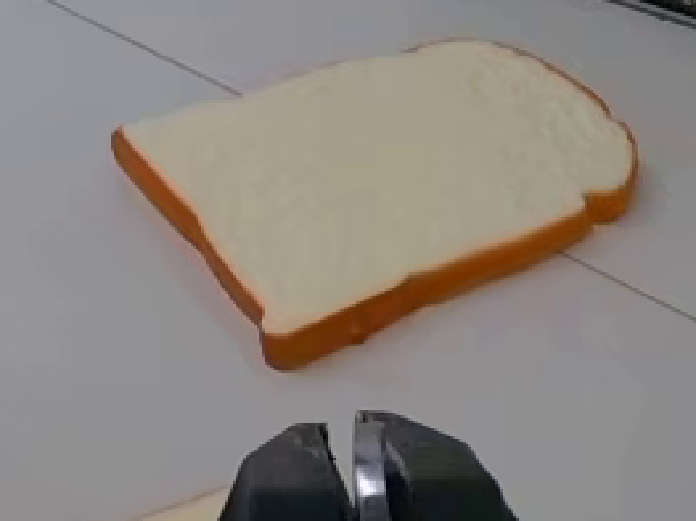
[request] does the camera sit more than 68 cm from the spot at pixel (x=660, y=149)
[reply] No
[request] camera to the spot at pixel (x=194, y=191) distance pls
Give it in centimeters. Just the number.
[reply] 29.6
[request] Camera distance of the spot at pixel (x=662, y=371)? Give it in centimeters. Just the number.
[reply] 26.5
